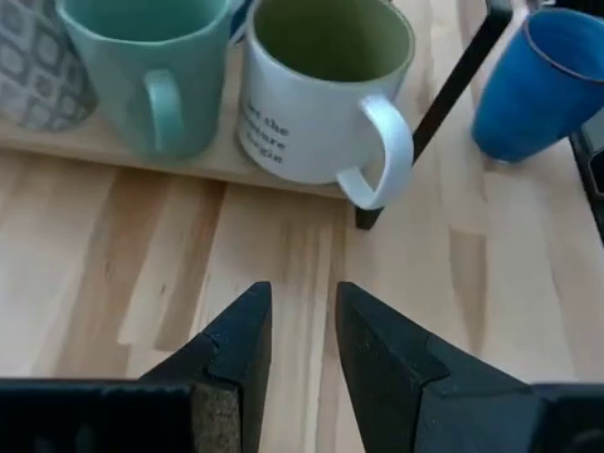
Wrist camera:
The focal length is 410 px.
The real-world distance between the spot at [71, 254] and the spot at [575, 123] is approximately 396 mm.
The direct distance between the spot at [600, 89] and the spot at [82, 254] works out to 391 mm.
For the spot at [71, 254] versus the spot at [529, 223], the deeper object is the spot at [529, 223].
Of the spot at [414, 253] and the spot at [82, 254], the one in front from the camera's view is the spot at [82, 254].
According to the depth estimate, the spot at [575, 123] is 336 mm from the camera.
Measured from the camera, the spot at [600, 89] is 309 mm away.
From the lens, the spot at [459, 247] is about 345 mm away.
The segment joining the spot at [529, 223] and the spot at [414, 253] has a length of 121 mm.
